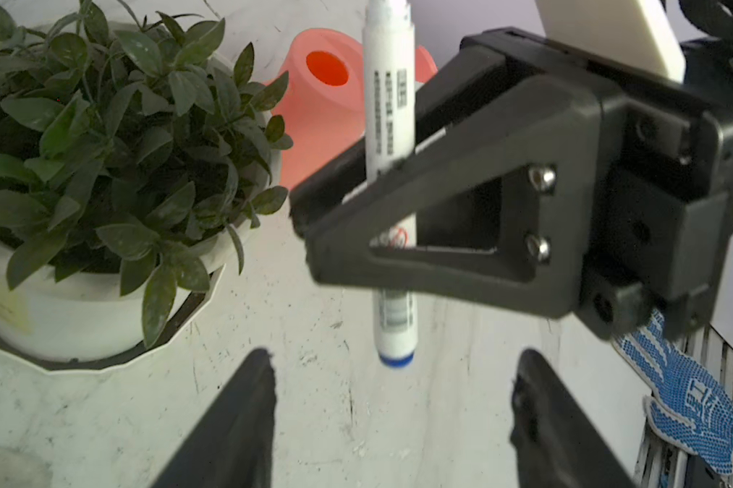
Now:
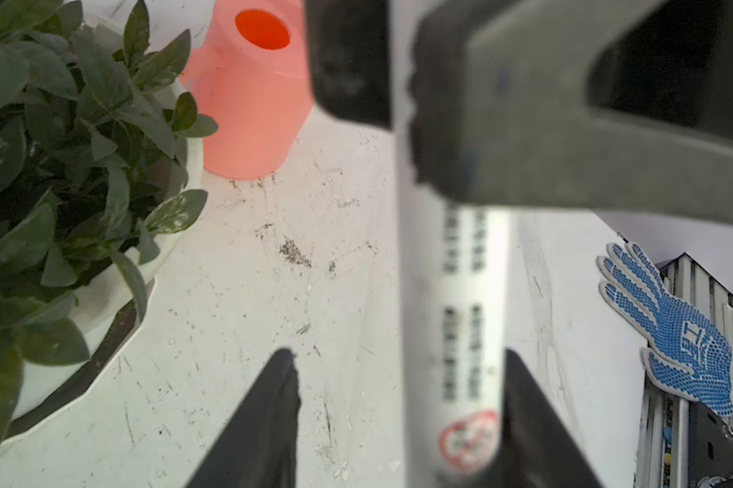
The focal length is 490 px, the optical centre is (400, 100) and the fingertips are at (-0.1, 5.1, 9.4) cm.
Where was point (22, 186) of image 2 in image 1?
[164, 169]
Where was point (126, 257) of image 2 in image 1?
[231, 227]
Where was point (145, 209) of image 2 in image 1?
[243, 197]
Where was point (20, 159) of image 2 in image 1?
[168, 150]
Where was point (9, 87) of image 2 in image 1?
[185, 104]
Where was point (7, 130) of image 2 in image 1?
[169, 130]
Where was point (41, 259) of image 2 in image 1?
[183, 219]
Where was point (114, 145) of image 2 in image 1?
[230, 148]
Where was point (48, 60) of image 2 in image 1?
[199, 85]
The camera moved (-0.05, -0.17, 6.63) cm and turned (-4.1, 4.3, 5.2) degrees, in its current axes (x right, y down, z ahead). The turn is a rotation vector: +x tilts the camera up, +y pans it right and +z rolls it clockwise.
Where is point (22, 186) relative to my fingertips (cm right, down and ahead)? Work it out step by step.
Same point in image 1: (164, 169)
Lens distortion: small
Without the rotation = (164, 169) rotated by (4.1, -4.3, -5.2) degrees = (125, 159)
Shift in x = 125 - 22 = 103 px
Pixels from centre = 125 - 400 = -275 px
Depth = (focal length * move right - pixels from centre * move ahead) / shift = (490 * (-0.05) - (-275) * 6.63) / 103 = (-24.5 - (-1823.25)) / 103 = 1798.75 / 103 = 17.5 cm
Right of the camera ≈ -13.5 cm
Down from the camera ≈ 2.9 cm
From the fingertips = (right, down, depth) - fingertips = (-13.5, 2.9, 17.5) - (-0.1, 5.1, 9.4) = (-13.4, -2.2, 8.1) cm
Would the fingertips close on that exact spot? no
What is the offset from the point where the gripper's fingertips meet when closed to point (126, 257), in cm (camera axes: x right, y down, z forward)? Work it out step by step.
Same point in image 1: (231, 227)
Lens distortion: small
Without the rotation = (231, 227) rotated by (4.1, -4.3, -5.2) degrees = (203, 210)
Shift in x = 203 - 126 = 77 px
Pixels from centre = 203 - 400 = -197 px
Depth = (focal length * move right - pixels from centre * move ahead) / shift = (490 * (-0.05) - (-197) * 6.63) / 77 = (-24.5 - (-1306.11)) / 77 = 1281.61 / 77 = 16.6 cm
Right of the camera ≈ -9.3 cm
Down from the camera ≈ 4.9 cm
From the fingertips = (right, down, depth) - fingertips = (-9.3, 4.9, 16.6) - (-0.1, 5.1, 9.4) = (-9.2, -0.2, 7.2) cm
Would the fingertips close on that exact spot? no
